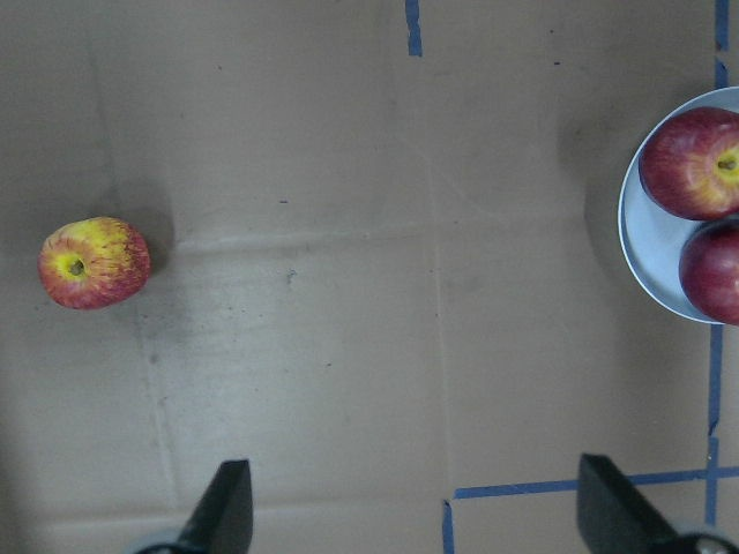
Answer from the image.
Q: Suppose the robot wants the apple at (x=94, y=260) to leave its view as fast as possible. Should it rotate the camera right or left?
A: right
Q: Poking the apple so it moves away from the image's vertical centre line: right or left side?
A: right
